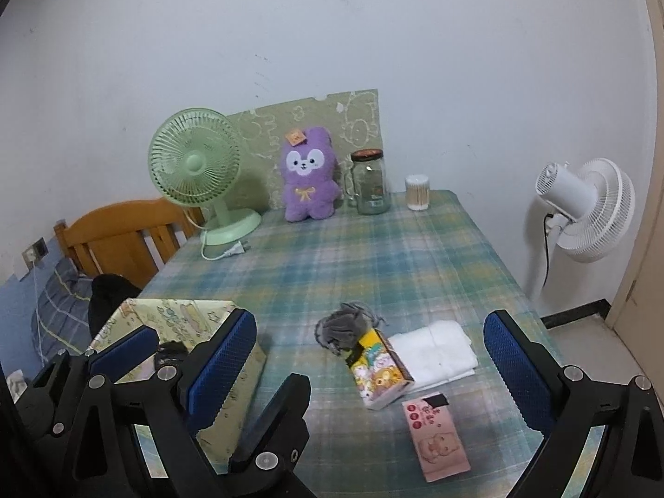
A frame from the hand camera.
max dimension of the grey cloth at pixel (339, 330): 7.2 centimeters
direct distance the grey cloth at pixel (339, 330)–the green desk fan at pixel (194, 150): 45.8 centimeters
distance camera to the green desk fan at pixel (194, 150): 48.3 centimeters
